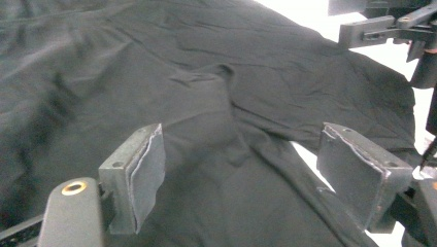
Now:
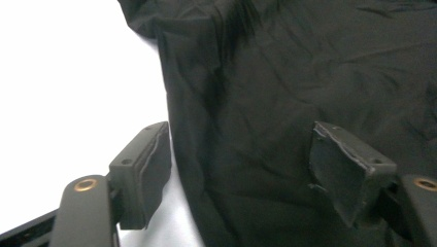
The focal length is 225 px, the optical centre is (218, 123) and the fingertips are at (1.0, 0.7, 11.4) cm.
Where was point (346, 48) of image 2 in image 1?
[166, 115]
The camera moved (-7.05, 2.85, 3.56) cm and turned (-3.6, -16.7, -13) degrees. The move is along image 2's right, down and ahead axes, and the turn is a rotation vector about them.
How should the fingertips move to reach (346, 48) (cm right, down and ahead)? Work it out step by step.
Same point in image 1: (166, 115)
Lens distortion: small
Without the rotation = (166, 115) rotated by (3.6, 16.7, 13) degrees = (237, 97)
Parallax in x = 237 - 346 = -109 px
Pixels from centre = 237 - 218 = 19 px
Depth = (focal length * move right - pixels from centre * move ahead) / parallax = (225 * (-7.05) - 19 * 3.56) / (-109) = (-1586.25 - 67.64) / (-109) = -1653.89 / (-109) = 15.2 cm
Right of the camera ~ 8.8 cm
Down from the camera ~ -5.1 cm
From the fingertips = (right, down, depth) - fingertips = (8.8, -5.1, 15.2) - (1.0, 0.7, 11.4) = (7.8, -5.8, 3.8) cm
Would the fingertips close on that exact spot? no
